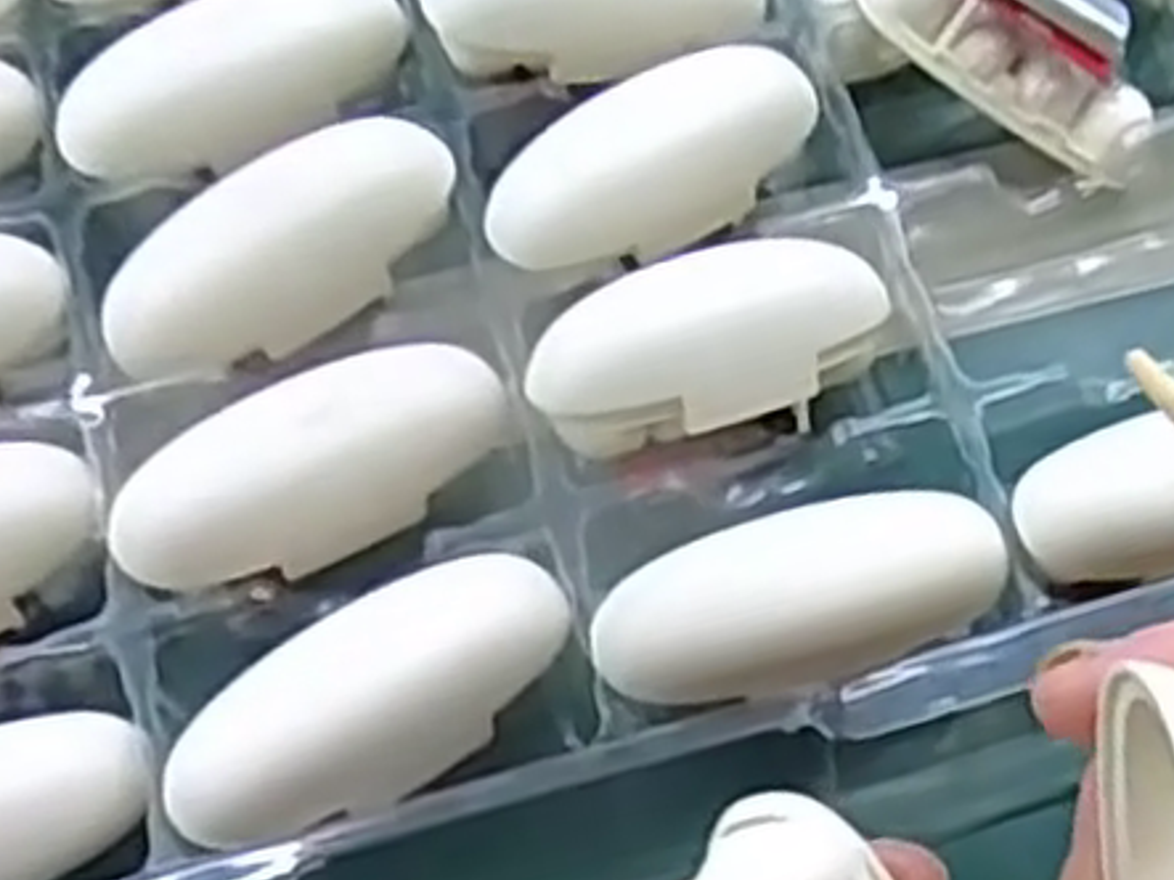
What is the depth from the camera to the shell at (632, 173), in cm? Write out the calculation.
Edge pixels: (490, 247), (813, 84)
Physical span across the line of sight ≈ 6.7 cm
Span in the image = √((813 − 490)² + (247 − 84)²) = 362 px
Focal length ≈ 1720 px
Distance = focal length × physical span ÷ span in the image = 1720 × 6.7 ÷ 362 = 31.8 cm
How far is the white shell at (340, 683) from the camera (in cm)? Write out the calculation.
Edge pixels: (168, 820), (562, 590)
Physical span across the line of sight ≈ 7.4 cm
Span in the image = √((562 − 168)² + (820 − 590)²) = 456 px
Distance = focal length × physical span ÷ span in the image = 1720 × 7.4 ÷ 456 = 27.9 cm
